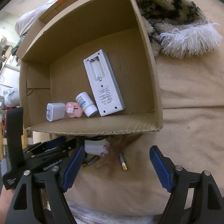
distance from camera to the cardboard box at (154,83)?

~75mm.

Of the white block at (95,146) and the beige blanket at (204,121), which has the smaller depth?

The beige blanket.

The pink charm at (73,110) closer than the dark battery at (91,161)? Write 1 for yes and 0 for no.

0

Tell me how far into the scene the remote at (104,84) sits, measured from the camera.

~179mm.

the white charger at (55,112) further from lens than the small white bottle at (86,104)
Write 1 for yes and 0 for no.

1

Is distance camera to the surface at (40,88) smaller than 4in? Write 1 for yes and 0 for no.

0

